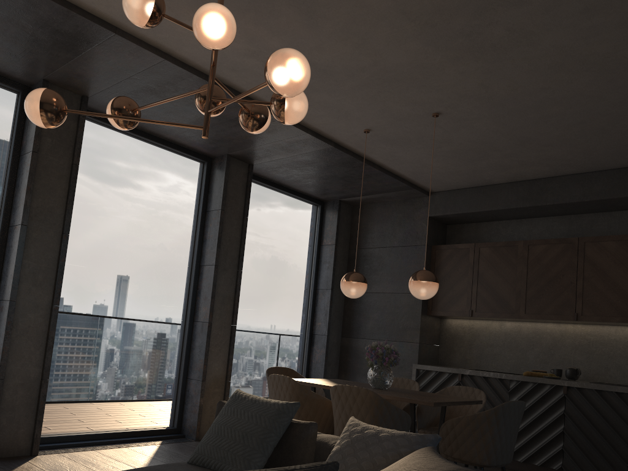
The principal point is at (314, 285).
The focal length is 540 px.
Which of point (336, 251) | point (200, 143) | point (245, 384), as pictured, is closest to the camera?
point (200, 143)

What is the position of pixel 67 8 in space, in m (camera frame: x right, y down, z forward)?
(-1.53, -1.72, 3.36)

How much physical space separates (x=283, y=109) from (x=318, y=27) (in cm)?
110

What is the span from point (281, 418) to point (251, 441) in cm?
19

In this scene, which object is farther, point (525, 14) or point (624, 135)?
point (624, 135)

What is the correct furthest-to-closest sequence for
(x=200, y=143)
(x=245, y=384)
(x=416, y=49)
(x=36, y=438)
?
(x=245, y=384) > (x=200, y=143) > (x=36, y=438) > (x=416, y=49)

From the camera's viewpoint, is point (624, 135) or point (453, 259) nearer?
point (624, 135)

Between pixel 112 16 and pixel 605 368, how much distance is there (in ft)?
17.8

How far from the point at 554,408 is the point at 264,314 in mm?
3336

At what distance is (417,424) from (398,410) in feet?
3.50

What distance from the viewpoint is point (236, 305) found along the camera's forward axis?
5874 mm

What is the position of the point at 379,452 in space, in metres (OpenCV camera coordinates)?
(0.30, 0.75, 2.43)

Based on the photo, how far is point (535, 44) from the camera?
3365mm

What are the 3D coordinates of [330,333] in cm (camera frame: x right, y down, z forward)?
(21, 63, 710)

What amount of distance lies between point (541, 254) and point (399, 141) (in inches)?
80.3

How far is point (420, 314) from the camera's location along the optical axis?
21.4ft

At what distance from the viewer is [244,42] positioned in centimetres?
364

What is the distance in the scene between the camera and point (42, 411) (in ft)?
14.3

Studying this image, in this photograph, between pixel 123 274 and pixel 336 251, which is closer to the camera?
pixel 123 274

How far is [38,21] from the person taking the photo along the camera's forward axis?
139 inches

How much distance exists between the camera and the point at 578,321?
552 centimetres

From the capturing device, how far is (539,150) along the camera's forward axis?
5.04 meters

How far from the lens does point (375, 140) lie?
5.15 metres
